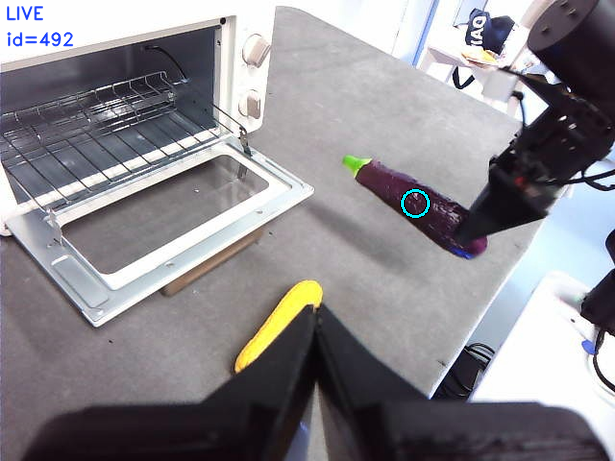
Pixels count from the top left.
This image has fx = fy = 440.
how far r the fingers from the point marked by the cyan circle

Roughly 13.1 inches

